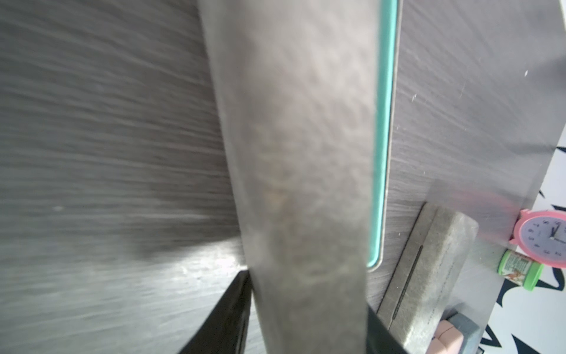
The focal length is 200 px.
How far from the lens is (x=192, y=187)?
93 millimetres

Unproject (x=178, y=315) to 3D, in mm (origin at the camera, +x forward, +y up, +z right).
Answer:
(104, -71, -57)

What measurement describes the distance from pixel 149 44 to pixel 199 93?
0.88 inches

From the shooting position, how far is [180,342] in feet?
0.354

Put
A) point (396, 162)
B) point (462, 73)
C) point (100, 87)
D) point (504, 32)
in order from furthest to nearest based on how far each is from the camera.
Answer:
1. point (504, 32)
2. point (462, 73)
3. point (396, 162)
4. point (100, 87)

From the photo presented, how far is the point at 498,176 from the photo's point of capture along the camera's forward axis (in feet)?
1.025

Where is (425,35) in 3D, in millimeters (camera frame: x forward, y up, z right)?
(151, 97, 106)

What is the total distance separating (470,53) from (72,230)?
31.0 cm

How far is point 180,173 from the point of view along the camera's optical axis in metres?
0.090

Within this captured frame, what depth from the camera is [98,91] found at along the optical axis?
0.071 m

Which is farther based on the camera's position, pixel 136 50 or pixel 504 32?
pixel 504 32

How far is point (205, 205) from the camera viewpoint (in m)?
0.098

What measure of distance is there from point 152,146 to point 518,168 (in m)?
0.558

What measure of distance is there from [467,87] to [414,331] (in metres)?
0.230

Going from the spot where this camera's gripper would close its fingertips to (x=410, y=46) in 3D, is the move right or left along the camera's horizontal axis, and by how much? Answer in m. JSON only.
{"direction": "right", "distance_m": 0.091}

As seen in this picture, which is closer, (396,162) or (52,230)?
(52,230)

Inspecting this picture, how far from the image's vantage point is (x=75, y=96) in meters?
0.068

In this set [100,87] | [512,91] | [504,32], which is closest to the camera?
[100,87]

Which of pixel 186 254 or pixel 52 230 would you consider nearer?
pixel 52 230

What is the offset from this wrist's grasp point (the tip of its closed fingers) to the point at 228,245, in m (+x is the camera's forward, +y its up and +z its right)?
(0.014, 0.012, -0.032)

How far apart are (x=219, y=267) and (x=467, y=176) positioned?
303 mm

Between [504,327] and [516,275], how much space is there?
10.56 inches

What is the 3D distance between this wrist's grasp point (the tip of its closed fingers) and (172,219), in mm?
61

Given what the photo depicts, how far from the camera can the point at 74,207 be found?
0.244 feet

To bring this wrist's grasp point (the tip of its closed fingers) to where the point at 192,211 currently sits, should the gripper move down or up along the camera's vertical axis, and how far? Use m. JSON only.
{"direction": "up", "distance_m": 0.033}

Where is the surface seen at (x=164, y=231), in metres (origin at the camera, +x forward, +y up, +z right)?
(0.092, -0.026, -0.056)

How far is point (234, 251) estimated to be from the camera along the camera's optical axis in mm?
112
